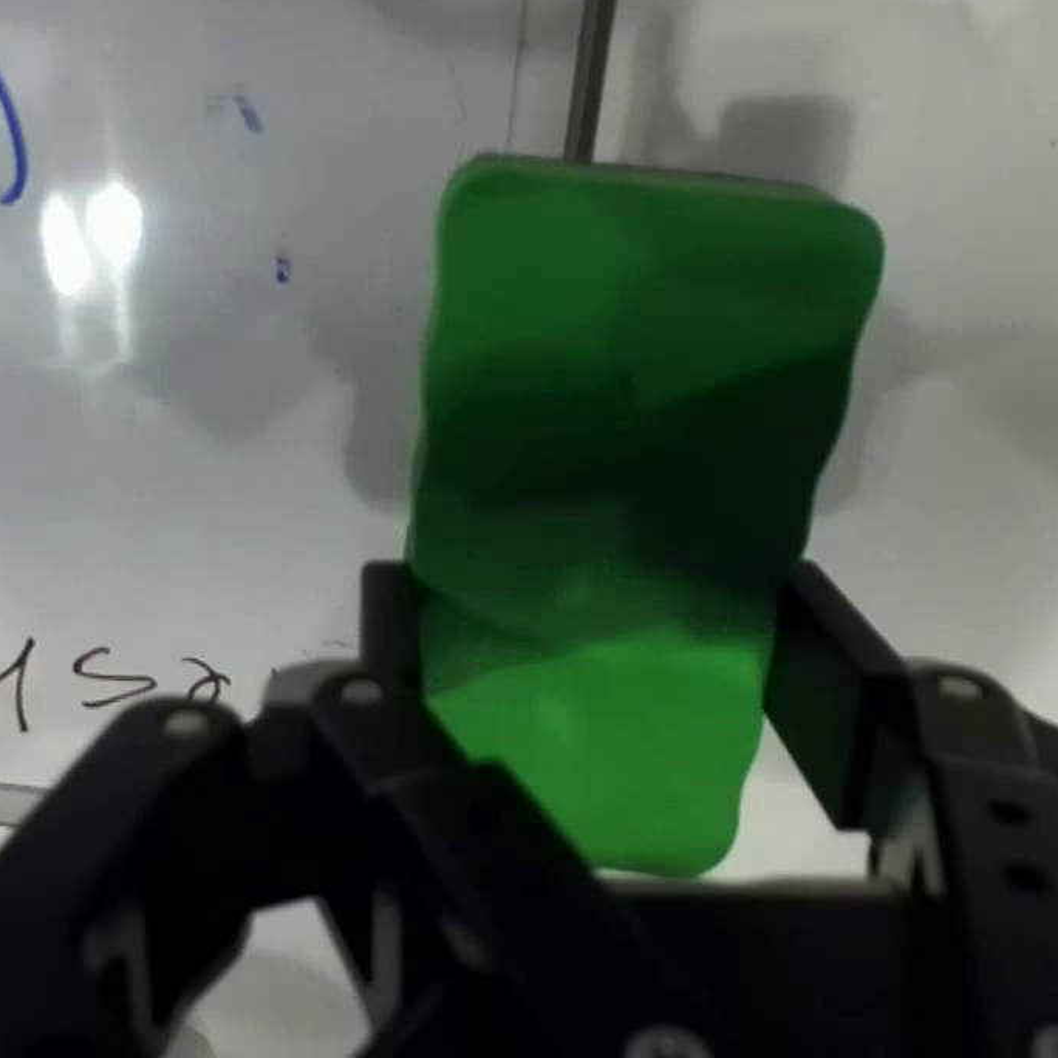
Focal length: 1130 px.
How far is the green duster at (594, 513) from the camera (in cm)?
15.1
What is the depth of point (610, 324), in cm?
14.3
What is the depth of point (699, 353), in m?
0.144
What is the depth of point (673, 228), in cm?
13.9
